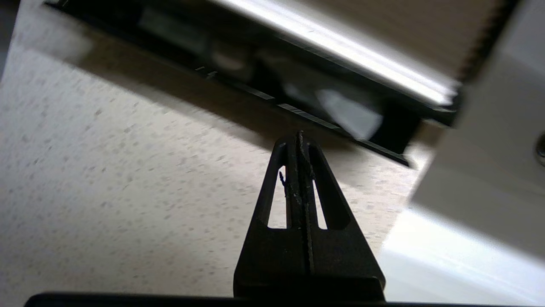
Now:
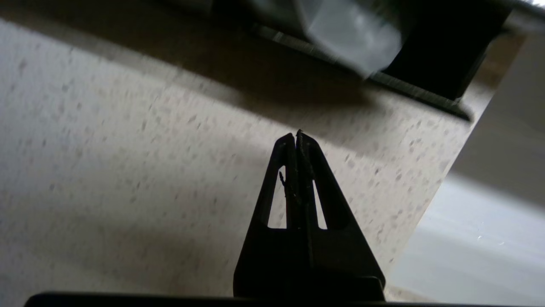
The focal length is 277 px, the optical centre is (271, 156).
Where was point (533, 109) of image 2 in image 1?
[475, 158]
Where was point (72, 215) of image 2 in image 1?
[116, 227]
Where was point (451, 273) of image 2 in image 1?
[415, 292]
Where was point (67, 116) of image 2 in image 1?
[125, 151]
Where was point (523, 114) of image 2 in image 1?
[468, 161]
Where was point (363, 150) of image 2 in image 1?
[343, 186]
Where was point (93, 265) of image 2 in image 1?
[126, 269]
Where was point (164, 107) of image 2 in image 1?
[201, 146]
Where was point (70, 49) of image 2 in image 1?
[137, 104]
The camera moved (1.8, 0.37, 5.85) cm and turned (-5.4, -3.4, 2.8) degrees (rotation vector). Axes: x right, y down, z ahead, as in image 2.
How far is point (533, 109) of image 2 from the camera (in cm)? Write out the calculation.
Same point in image 1: (475, 158)
Lens distortion: small
Corrected for the turn = (475, 158) rotated by (5.4, 3.4, -2.8) degrees = (502, 120)
Parallax in x = 502 - 533 = -31 px
Pixels from centre = 502 - 271 = 231 px
Depth = (focal length · move right - pixels from centre · move ahead) / parallax = (277 · 1.8 - 231 · 5.85) / (-31) = (498.6 - 1351.35) / (-31) = -852.75 / (-31) = 27.5 cm
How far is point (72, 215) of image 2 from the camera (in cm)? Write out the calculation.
Same point in image 1: (116, 227)
Lens distortion: small
Corrected for the turn = (116, 227) rotated by (5.4, 3.4, -2.8) degrees = (143, 205)
Parallax in x = 143 - 72 = 71 px
Pixels from centre = 143 - 271 = -128 px
Depth = (focal length · move right - pixels from centre · move ahead) / parallax = (277 · 1.8 - (-128) · 5.85) / 71 = (498.6 - (-748.8)) / 71 = 1247.4 / 71 = 17.6 cm
